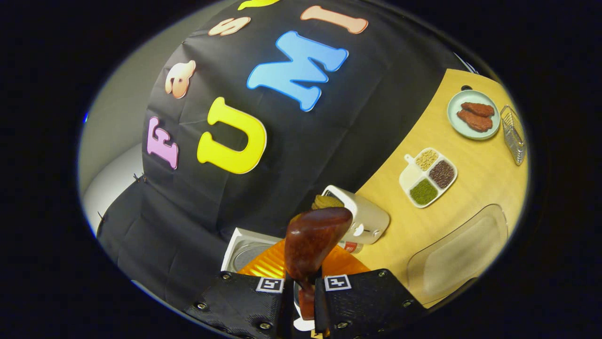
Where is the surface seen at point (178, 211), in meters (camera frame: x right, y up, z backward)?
(-0.811, -0.289, -0.709)

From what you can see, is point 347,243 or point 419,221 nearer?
point 419,221

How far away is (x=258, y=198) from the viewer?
2.277 feet

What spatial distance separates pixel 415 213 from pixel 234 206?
30.40 inches

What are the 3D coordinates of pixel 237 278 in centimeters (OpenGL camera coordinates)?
(-3.7, -6.8, -6.0)

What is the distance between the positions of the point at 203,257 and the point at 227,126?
1.00 metres

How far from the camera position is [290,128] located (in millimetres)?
541

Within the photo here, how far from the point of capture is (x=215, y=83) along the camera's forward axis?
1.466ft

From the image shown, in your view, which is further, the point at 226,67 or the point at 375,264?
the point at 226,67

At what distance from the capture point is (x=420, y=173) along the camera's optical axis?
338 millimetres

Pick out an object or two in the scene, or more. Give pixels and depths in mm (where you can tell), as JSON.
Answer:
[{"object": "divided grain dish", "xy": [427, 176], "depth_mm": 310}, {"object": "plate", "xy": [473, 131]}, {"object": "chopstick holder", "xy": [513, 134]}]

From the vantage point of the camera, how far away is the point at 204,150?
58.3cm

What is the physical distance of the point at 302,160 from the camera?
59.9 centimetres

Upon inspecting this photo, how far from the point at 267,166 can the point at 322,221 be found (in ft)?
1.88

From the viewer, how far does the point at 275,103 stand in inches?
19.52

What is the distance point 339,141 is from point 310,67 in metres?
0.34

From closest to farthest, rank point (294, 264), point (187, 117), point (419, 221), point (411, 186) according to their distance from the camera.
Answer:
point (294, 264) < point (419, 221) < point (411, 186) < point (187, 117)

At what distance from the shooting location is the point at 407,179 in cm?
38.0
